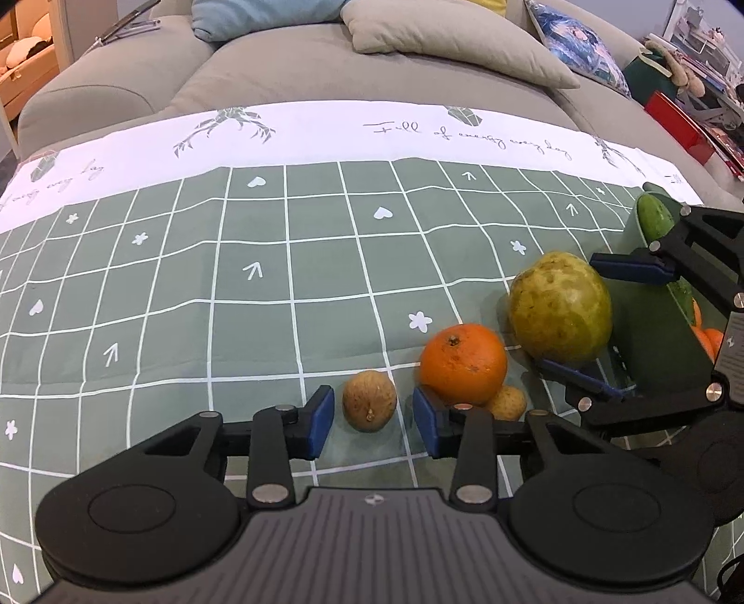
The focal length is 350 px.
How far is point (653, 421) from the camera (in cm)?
9.6
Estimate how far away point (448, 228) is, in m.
0.249
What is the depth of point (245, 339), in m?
0.181
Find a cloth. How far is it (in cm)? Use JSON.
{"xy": [232, 278], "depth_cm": 20.3}
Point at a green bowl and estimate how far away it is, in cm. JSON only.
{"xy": [651, 335], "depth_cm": 15.7}
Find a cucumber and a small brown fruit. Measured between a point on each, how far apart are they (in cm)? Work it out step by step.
Cucumber: at (654, 215), depth ≈ 16.9 cm
Small brown fruit: at (369, 400), depth ≈ 15.4 cm
Offset in the image plane ≈ 21.6 cm
Depth offset = 16.9 − 15.4 = 1.5 cm
Total distance = √(offset in the image plane² + depth offset²) = √(21.6² + 1.5²) = 21.7 cm
